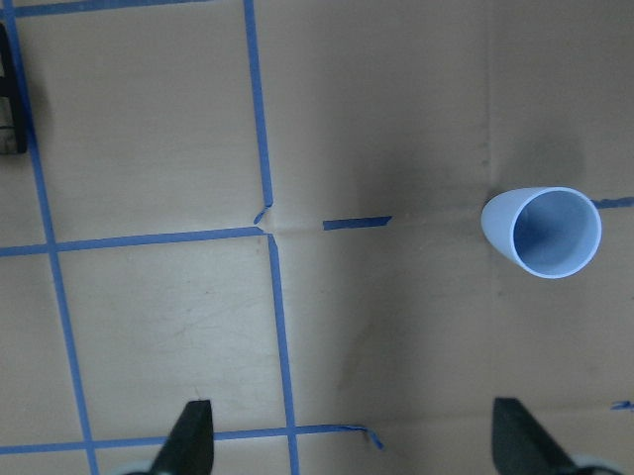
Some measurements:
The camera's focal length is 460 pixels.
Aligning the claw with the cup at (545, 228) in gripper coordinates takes 8.5 in to the right and 1.4 in up.
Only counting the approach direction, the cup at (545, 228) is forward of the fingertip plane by 12.2 in.
